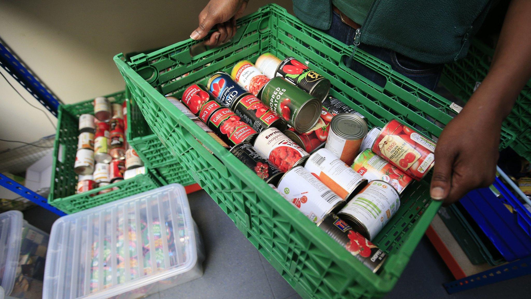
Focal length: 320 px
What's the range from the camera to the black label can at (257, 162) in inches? 21.4 inches
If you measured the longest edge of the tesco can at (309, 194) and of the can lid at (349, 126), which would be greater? the tesco can
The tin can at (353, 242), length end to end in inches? 4.2 inches
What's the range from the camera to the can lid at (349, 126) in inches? 24.3 inches
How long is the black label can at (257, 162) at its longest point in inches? 3.8 inches
